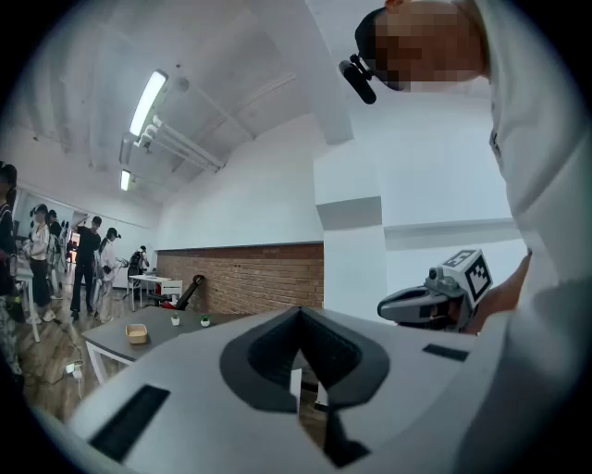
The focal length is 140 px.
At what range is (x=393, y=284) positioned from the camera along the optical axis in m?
0.869

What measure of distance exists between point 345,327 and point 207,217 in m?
2.369

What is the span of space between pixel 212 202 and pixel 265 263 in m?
1.394

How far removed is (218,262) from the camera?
181.0 cm

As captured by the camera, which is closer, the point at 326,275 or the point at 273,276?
the point at 326,275

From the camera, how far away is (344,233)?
0.944 meters

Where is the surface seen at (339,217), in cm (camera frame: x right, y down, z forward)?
(30.0, -14.2, 91.6)

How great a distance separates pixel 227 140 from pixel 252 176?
3.487 feet

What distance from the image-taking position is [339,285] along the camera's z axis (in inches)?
35.10

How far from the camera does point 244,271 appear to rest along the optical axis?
154.8 centimetres

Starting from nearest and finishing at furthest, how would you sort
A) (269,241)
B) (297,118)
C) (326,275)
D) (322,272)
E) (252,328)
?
(252,328)
(326,275)
(322,272)
(269,241)
(297,118)

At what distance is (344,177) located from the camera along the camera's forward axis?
85.6cm

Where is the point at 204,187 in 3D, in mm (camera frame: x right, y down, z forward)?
(-1690, -941, 2248)

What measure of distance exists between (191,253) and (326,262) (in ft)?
8.311

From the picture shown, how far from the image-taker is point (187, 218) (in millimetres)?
2353

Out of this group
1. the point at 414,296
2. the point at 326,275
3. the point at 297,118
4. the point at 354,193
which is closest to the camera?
the point at 414,296

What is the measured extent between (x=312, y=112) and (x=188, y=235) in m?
2.807

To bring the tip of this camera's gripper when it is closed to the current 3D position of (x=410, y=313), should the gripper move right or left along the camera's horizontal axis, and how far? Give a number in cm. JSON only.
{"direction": "right", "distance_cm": 15.5}

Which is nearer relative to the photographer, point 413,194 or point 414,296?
point 414,296

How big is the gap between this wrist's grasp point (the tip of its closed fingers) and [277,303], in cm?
131.6

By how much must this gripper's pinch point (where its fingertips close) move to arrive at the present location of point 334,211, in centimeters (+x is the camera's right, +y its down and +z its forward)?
(24.9, -22.9, 79.1)

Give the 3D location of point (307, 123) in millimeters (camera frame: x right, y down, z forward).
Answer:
(145, -1404, 1427)

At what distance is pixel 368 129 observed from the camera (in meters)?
1.072

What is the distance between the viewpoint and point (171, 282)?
186.6 cm

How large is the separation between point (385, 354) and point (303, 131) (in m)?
1.893

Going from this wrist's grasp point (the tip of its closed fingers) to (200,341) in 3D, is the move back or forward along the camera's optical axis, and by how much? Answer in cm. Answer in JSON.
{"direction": "back", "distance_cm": 6.0}

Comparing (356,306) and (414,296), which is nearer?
(414,296)
